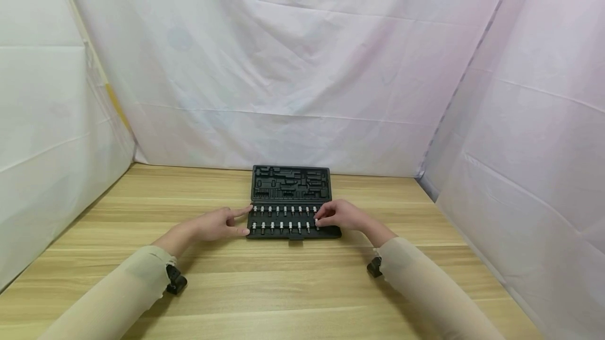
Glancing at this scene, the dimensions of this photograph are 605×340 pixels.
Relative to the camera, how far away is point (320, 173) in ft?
2.287

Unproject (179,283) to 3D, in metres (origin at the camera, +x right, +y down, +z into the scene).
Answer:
(-0.221, 0.228, 0.397)

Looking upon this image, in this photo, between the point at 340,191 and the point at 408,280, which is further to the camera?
the point at 340,191

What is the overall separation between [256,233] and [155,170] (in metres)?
0.412

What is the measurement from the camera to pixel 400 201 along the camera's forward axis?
721 mm

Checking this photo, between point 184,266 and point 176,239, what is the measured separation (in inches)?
3.95

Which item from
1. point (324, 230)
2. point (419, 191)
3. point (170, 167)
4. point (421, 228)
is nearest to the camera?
point (324, 230)

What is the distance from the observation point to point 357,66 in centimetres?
62.4

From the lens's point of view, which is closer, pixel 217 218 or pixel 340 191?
pixel 217 218

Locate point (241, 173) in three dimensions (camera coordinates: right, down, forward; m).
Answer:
(-0.199, 0.017, 0.725)

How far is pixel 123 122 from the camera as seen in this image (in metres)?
0.625

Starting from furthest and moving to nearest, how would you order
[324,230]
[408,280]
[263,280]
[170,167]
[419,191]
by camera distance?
[419,191] → [170,167] → [324,230] → [263,280] → [408,280]

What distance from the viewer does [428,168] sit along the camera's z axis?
834mm

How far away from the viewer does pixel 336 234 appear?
563mm

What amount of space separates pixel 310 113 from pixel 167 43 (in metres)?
0.410

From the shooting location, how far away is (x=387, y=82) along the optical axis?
0.654 m

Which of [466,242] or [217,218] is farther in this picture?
[466,242]

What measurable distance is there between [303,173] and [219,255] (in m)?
0.340

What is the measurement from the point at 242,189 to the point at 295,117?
29.6 cm

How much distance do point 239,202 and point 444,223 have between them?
23.94 inches

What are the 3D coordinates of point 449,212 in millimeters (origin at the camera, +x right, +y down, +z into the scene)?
(444, 145, 659)

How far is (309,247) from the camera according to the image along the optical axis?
21.14 inches

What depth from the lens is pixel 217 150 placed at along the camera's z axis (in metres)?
0.698
